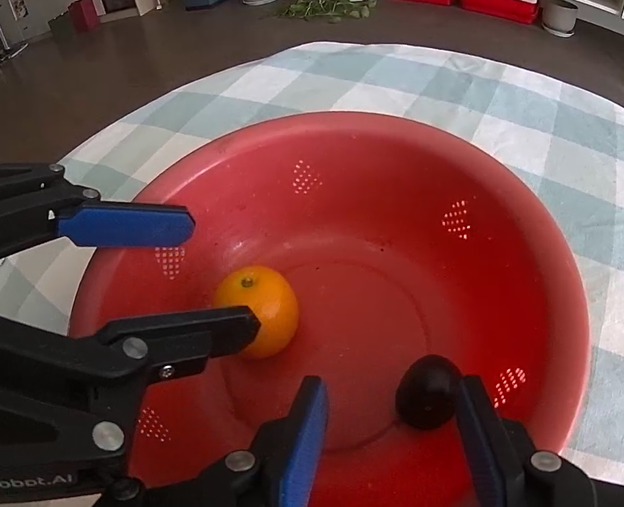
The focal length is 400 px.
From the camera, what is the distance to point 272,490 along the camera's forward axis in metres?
0.069

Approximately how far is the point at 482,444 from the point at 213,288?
15.1cm

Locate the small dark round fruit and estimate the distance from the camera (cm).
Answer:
[426, 400], 13.5 cm

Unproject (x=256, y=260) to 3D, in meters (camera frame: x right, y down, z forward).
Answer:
(-0.029, 0.004, 0.208)

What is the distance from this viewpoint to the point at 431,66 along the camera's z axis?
0.318 metres

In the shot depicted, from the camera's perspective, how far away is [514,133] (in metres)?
0.253

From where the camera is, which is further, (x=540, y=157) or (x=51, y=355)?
(x=540, y=157)

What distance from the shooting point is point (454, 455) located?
11.9 centimetres

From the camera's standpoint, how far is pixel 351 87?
1.012 feet

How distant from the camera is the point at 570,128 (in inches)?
9.83

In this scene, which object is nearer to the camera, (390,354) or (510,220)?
(510,220)

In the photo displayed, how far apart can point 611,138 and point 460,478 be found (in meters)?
0.283

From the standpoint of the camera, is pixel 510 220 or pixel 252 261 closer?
pixel 510 220

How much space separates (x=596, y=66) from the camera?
1173 millimetres

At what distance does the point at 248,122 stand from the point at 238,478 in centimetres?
27.1

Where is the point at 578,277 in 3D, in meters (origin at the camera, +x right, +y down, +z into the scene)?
(0.092, 0.007, 0.116)

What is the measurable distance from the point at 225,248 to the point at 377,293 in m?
0.080

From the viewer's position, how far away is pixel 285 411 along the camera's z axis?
0.163 metres
